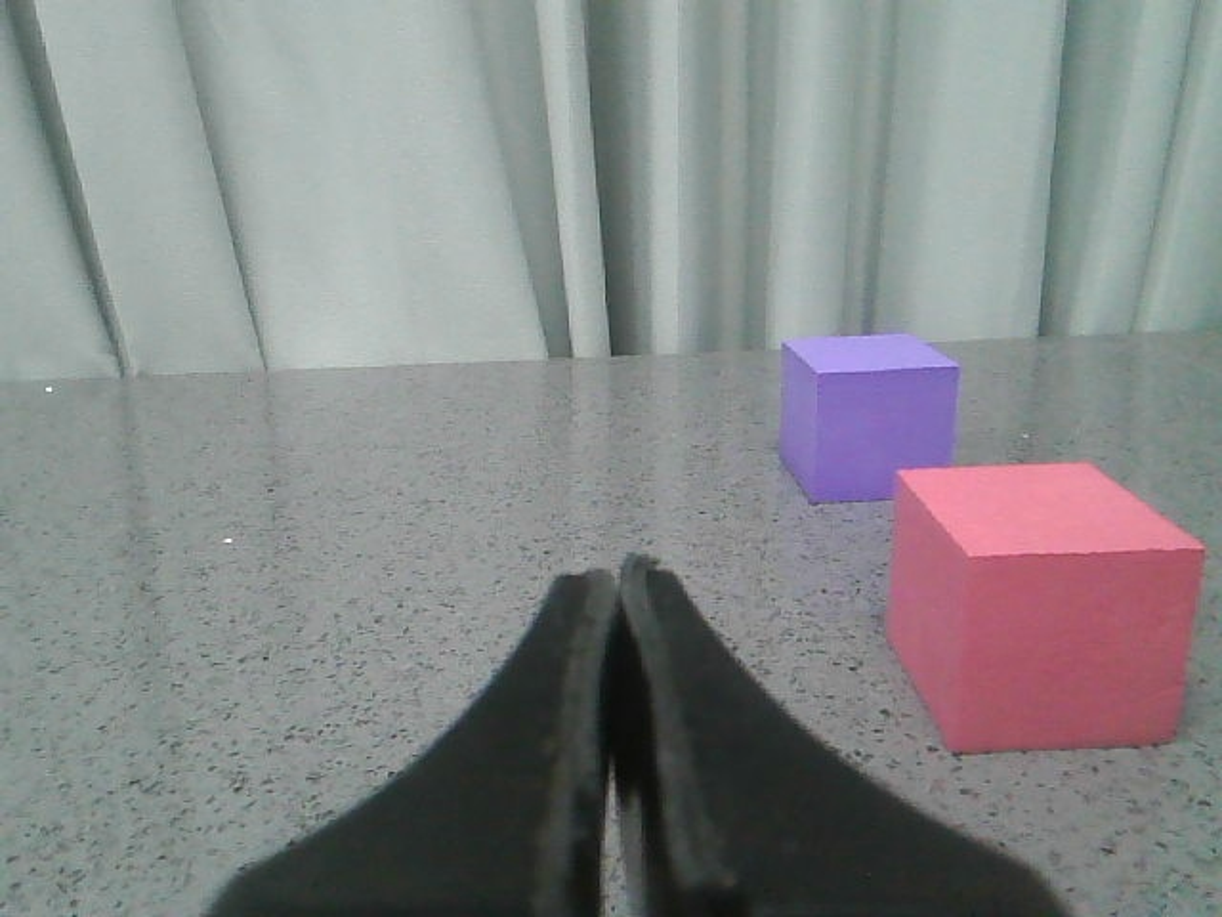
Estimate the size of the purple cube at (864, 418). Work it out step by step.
Physical size ≈ 7.9 cm
Edge pixels: (781, 418), (955, 418)
Apparent size = 955 - 781 = 174 px
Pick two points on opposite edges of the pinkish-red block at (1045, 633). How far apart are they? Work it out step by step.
Physical size ≈ 8.0 cm
Edge pixels: (1045, 465), (1045, 747)
Apparent size = 747 - 465 = 282 px
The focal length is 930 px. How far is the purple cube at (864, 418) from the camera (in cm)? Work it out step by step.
Distance from the camera = focal length · physical size / apparent size = 930 · 7.9 / 174 = 42.2 cm
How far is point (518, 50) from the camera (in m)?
0.604
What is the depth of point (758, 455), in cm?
46.6
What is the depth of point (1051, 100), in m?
0.620
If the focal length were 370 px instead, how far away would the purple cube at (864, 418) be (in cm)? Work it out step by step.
Distance from the camera = focal length · physical size / apparent size = 370 · 7.9 / 174 = 16.8 cm
